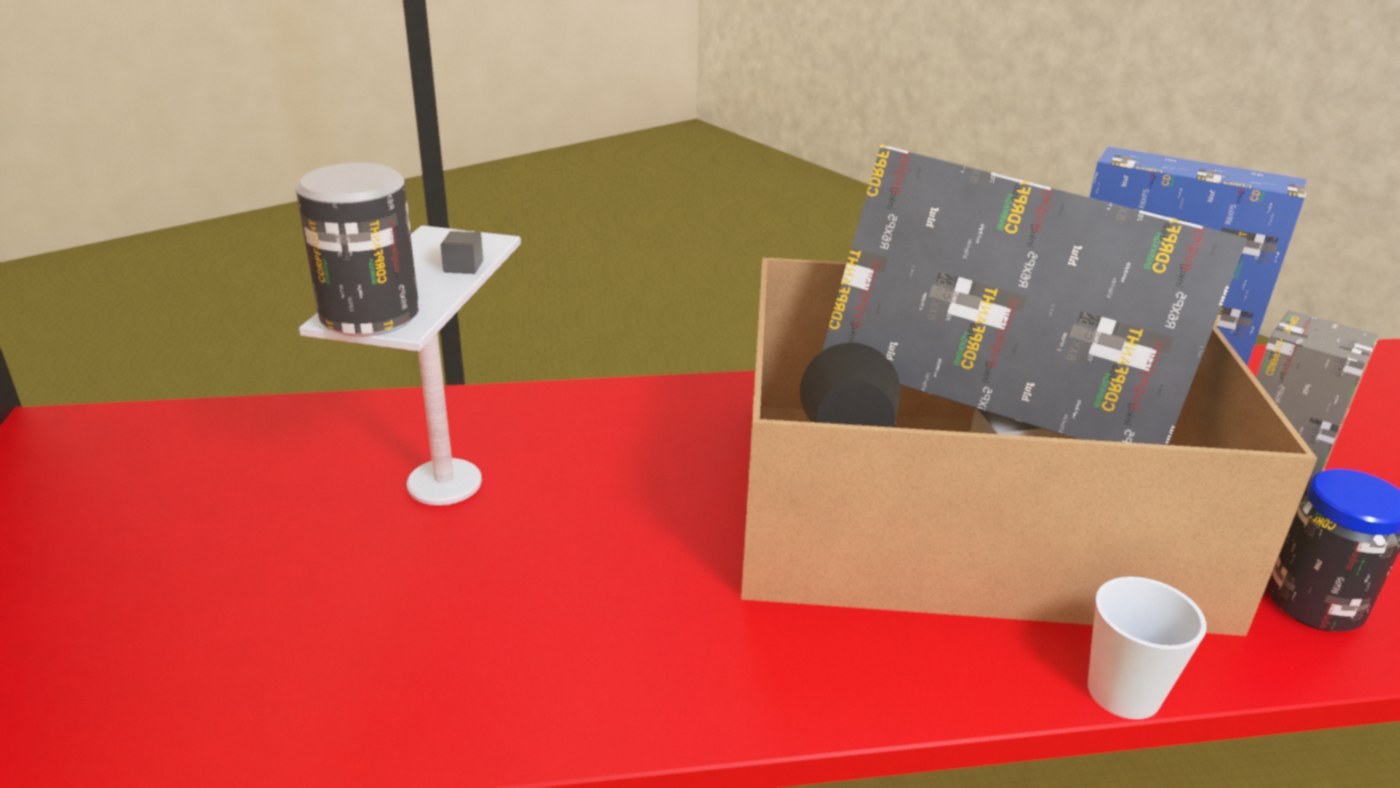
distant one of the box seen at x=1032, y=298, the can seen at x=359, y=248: The box
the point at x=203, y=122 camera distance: 3661 millimeters
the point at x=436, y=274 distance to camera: 867 millimeters
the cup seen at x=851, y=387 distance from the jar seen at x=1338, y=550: 387 millimeters
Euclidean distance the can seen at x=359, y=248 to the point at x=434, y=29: 3658 millimeters
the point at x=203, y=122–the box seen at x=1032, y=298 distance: 3536 millimeters
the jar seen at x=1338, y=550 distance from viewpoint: 794 millimeters
